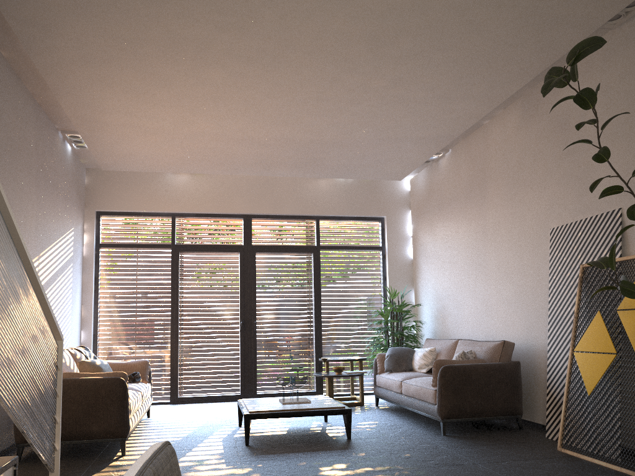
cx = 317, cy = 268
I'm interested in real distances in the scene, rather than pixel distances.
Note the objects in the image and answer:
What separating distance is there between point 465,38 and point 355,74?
1.05 meters

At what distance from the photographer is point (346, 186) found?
9030mm

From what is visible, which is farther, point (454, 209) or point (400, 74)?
point (454, 209)

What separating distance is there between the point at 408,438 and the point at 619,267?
8.00ft

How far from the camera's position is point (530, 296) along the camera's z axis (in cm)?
582

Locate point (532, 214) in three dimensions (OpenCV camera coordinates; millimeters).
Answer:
(2264, -570, 5785)

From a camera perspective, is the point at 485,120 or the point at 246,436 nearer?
the point at 246,436

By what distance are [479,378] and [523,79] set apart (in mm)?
2955

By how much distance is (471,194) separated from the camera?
7.11m

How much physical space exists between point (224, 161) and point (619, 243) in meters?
5.07

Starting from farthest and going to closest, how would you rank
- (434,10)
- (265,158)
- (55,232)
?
(265,158) → (55,232) → (434,10)

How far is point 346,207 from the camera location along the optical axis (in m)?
8.99

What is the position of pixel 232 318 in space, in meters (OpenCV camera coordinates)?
(-1.33, 0.79, 8.59)

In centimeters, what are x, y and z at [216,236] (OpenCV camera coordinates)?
(-160, -50, 868)

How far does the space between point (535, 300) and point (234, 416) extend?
3857mm

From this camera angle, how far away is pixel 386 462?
438cm

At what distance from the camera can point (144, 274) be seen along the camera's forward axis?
8.40 meters

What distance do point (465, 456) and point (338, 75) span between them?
3.56 m

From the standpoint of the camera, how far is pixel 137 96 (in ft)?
18.0

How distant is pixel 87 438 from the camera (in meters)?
4.77

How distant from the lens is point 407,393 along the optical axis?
20.8ft

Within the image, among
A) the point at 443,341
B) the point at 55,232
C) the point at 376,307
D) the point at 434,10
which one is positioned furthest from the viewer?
the point at 376,307

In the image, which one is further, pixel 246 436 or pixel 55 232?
pixel 55 232
